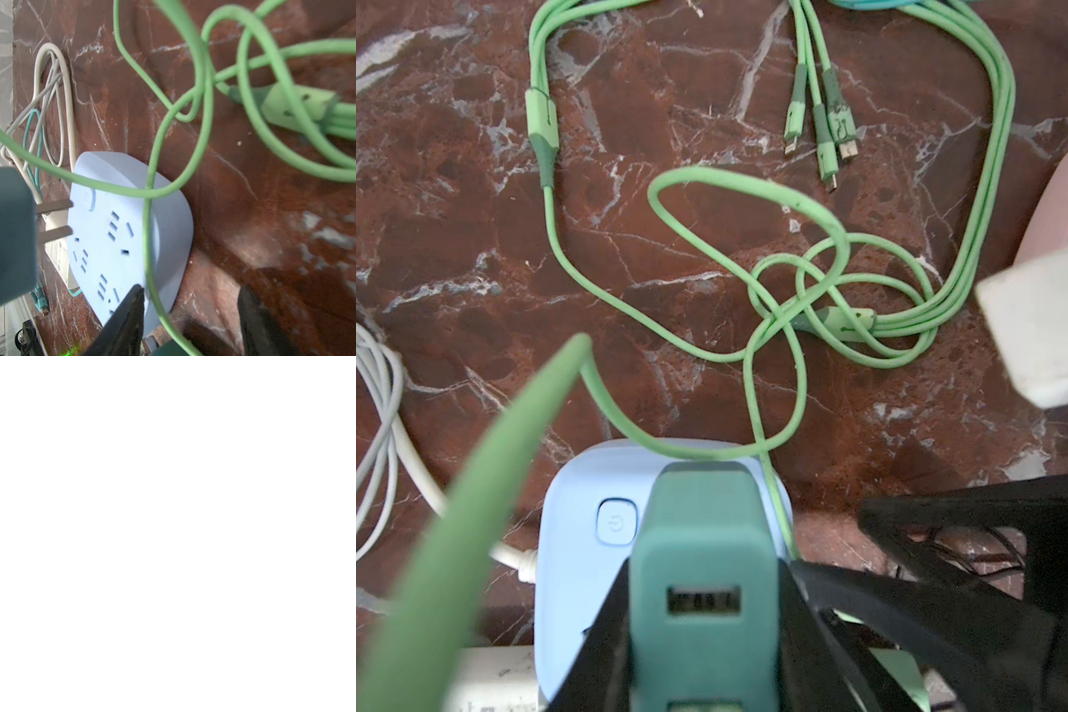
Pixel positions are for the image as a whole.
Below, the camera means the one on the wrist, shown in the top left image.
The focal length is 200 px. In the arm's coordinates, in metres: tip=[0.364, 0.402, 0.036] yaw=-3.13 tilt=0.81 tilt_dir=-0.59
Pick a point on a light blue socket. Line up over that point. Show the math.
Light blue socket: at (127, 221)
Going straight down, the gripper lands at: (211, 275)
Gap right in the image ≈ -0.031 m
Gap up in the image ≈ 0.028 m
Image right, in the arm's axes = (cos(yaw), sin(yaw)) = (cos(-3.13), sin(-3.13)) = (-1.000, -0.012)
Image up, in the arm's axes = (-sin(yaw), cos(yaw)) = (0.012, -1.000)
Move = gap right * image right + gap up * image up = -0.031 * (-1.000, -0.012) + 0.028 * (0.012, -1.000) = (0.031, -0.028) m
New position = tip + move = (0.364, 0.402) + (0.031, -0.028) = (0.395, 0.374) m
Distance to move = sqrt(0.031^2 + (-0.028)^2) = 0.042 m
Lined up before the move (within 0.02 m)? 0.042 >= 0.02, so no
